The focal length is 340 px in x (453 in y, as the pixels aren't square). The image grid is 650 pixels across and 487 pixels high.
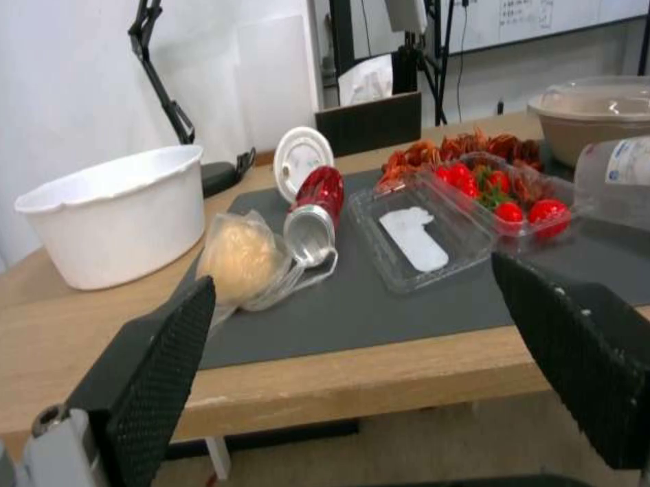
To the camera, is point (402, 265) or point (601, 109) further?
point (601, 109)

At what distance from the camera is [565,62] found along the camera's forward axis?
8.640 ft

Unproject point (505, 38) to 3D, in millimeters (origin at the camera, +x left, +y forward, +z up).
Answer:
(-1287, 2379, 1100)

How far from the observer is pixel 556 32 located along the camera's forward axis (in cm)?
238.8

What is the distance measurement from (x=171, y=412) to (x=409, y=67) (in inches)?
93.20

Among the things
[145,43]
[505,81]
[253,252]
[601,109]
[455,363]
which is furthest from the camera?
[505,81]

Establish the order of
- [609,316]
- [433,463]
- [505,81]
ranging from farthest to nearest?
1. [505,81]
2. [433,463]
3. [609,316]

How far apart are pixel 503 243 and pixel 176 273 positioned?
370 mm

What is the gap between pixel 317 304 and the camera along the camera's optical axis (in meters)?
0.310

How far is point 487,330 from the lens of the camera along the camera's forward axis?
246 millimetres

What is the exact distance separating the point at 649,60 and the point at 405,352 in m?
3.454

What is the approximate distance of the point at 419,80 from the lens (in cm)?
237.5

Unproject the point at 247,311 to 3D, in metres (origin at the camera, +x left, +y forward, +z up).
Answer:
(0.075, 0.321, -0.049)

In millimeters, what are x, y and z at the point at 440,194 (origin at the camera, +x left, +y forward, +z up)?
(-141, 408, 45)

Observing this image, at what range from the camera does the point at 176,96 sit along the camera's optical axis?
807mm

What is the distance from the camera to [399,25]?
147.1 cm

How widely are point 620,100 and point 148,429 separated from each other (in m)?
0.551

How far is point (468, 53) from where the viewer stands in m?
2.410

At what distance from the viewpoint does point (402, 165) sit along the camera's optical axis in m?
0.510

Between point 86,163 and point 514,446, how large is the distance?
1369 millimetres

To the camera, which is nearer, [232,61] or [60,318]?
[60,318]

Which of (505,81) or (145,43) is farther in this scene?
(505,81)

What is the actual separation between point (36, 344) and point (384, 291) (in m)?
0.362
